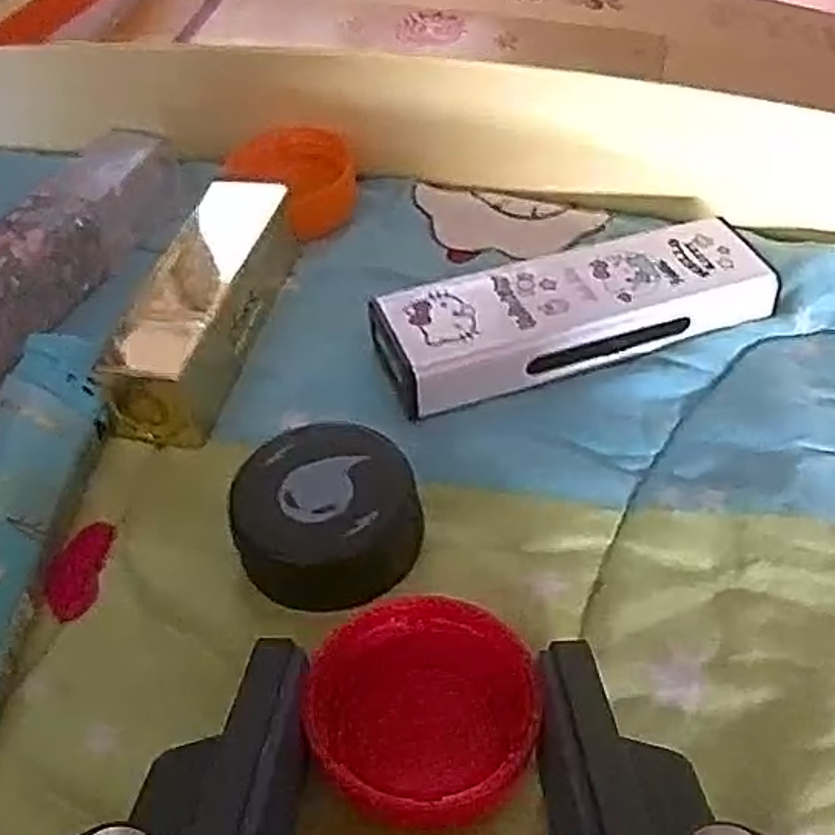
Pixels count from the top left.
In this picture, the gold carton at [201, 324] is positioned, with respect to the white printed box at [570, 316], to the left.
The answer for where the teal carton at [0, 555] is vertically in the image relative to the gold carton at [201, 324] is down.
For the white printed box at [570, 316] to get to the red cap at [421, 727], it must be dragged across the image to the left.
To place the glittery tube at the red cap at [421, 727], the robot would have to move it horizontally to the right in the image.
